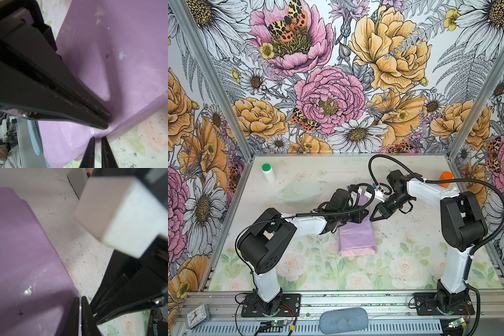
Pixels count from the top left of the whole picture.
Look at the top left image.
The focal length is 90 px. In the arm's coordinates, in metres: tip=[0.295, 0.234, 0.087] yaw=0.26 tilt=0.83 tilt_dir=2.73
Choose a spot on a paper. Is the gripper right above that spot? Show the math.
Paper: pixel (147, 50)
Spot straight below the gripper: (97, 142)
Offset right in the picture ≈ 0.048 m
Offset up in the picture ≈ 0.072 m
Picture right, in the arm's axes = (cos(yaw), sin(yaw)) = (cos(0.26), sin(0.26)) = (0.966, 0.257)
Picture up, in the arm's axes = (-sin(yaw), cos(yaw)) = (-0.257, 0.966)
Move = offset right * picture right + offset up * picture up = 0.048 * (0.966, 0.257) + 0.072 * (-0.257, 0.966) = (0.028, 0.082) m
Goal = tip + move = (0.295, 0.234) + (0.028, 0.082) = (0.323, 0.316) m
Length of the move = sqrt(0.028^2 + 0.082^2) = 0.087 m
Lined up (within 0.02 m)? 0.087 >= 0.02, so no
